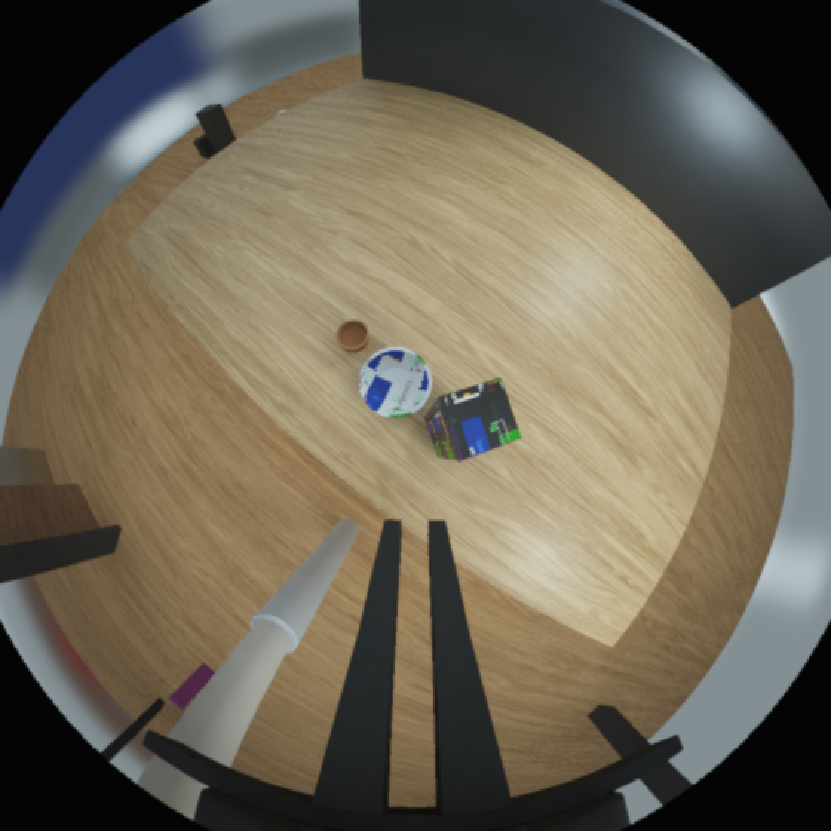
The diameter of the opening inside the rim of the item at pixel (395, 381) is 9 cm.
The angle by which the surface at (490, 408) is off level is 0 degrees.
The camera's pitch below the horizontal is 82 degrees.
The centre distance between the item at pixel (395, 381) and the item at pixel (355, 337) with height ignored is 10 cm.
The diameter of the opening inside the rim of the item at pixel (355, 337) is 4 cm.
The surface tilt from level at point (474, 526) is 0 degrees.
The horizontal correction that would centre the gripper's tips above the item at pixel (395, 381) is 13 cm.
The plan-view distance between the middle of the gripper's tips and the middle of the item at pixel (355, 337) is 22 cm.
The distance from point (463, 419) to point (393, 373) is 19 cm.
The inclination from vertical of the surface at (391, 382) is 90 degrees.
